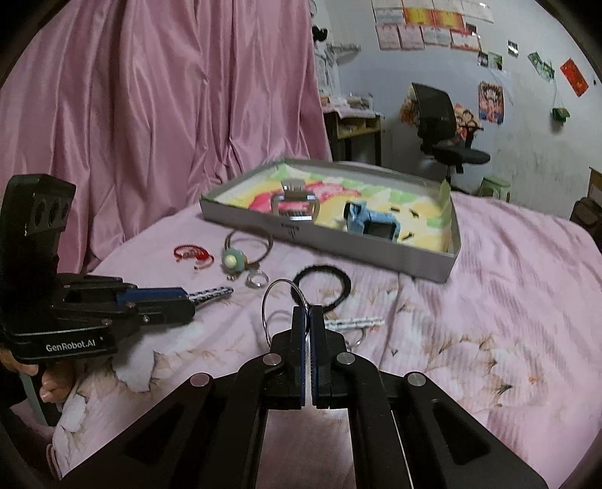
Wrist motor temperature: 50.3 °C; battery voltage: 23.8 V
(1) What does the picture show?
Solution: A gripper reaches over a pink-covered surface with a grey tray, a hair tie, bracelets and other small items, in a room with a pink curtain and an office chair.
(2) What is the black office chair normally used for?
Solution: It is used for sitting on, usually at a desk.
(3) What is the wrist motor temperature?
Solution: The wrist motor temperature is 50.3 °C.
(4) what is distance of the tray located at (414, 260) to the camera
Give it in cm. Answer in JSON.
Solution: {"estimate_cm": 20.7}
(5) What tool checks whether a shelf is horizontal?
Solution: A spirit level
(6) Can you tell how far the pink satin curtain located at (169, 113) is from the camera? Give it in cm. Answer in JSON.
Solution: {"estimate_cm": 48.0}
